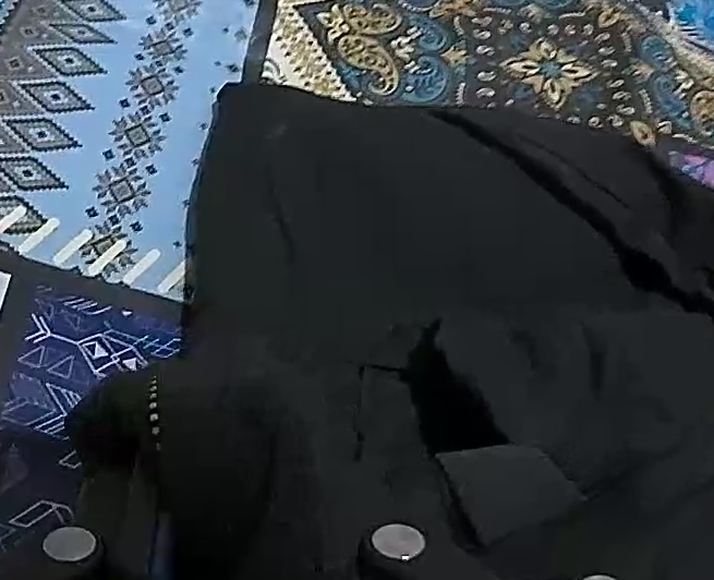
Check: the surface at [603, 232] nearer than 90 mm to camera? no
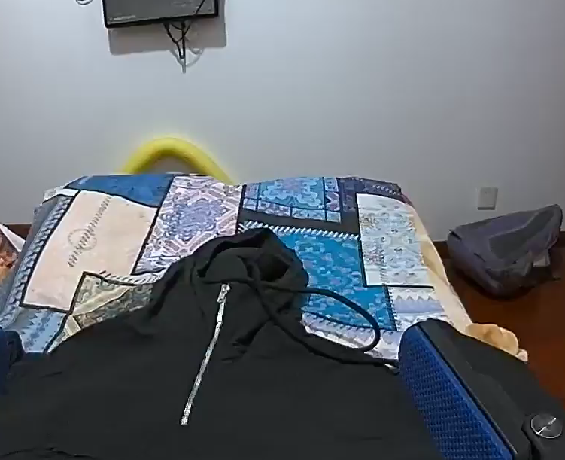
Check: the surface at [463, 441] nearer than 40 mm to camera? no
